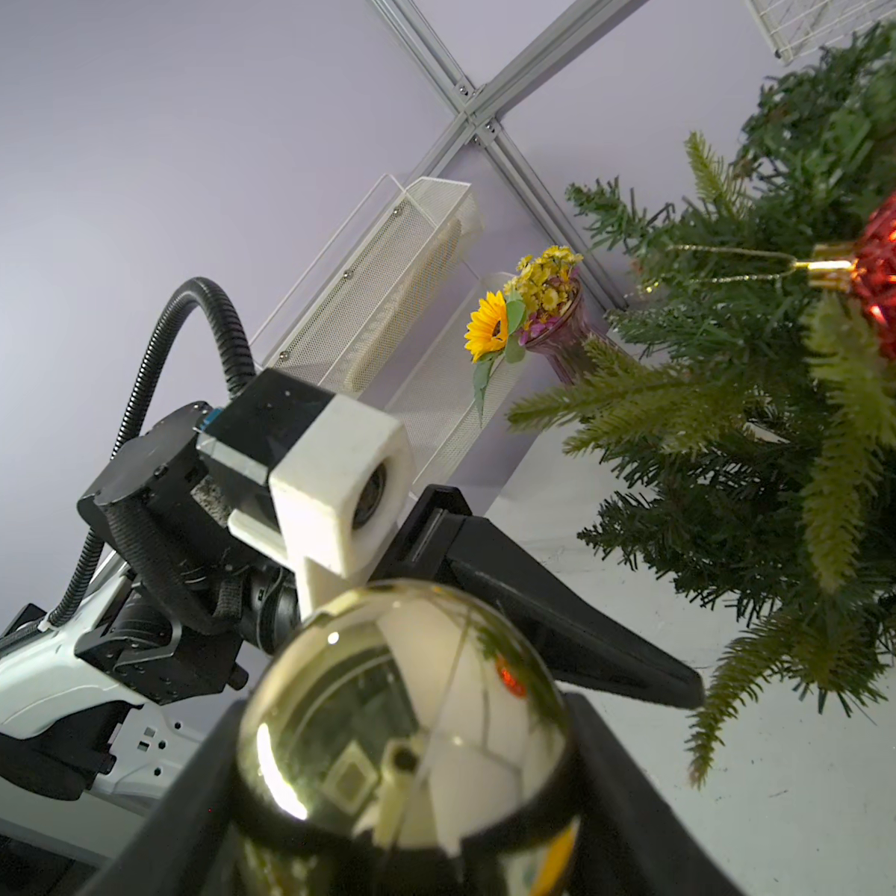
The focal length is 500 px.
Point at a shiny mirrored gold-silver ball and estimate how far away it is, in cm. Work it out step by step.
Position in the image: (349, 763)
Endpoints: (265, 673), (564, 775)
Size in pixels = sqrt((564 - 265)**2 + (775 - 673)**2) = 316 px
Actual size ~ 4.5 cm
Depth = focal length * actual size / size in pixels = 500 * 4.5 / 316 = 7.1 cm
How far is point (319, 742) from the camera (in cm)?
6.7
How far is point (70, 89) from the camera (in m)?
0.58
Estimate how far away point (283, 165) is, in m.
0.68
